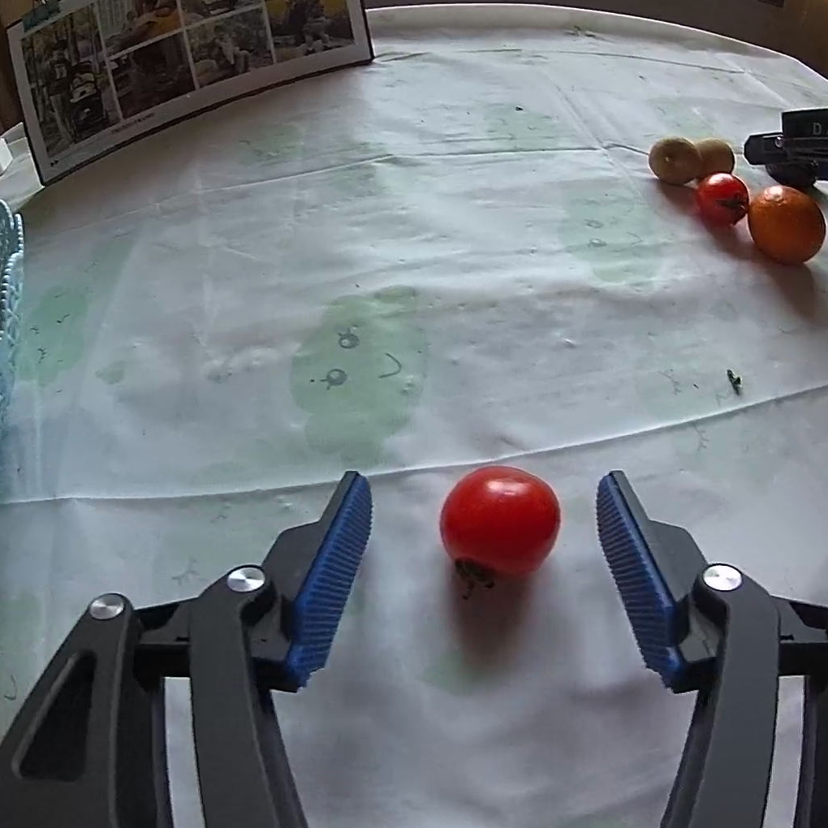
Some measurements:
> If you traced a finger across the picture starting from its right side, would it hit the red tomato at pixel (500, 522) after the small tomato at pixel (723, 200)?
yes
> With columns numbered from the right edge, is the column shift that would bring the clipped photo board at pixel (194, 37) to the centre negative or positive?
negative
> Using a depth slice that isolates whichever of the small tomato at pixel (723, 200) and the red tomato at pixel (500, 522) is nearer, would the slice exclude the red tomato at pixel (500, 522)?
no
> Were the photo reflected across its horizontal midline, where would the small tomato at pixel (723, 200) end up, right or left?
right
